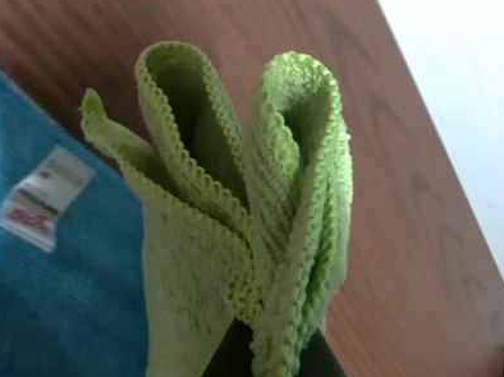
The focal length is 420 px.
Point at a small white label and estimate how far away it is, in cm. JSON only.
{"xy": [39, 200], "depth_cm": 15.0}
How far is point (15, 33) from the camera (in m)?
0.182
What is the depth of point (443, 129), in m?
0.544
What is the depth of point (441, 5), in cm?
43.6
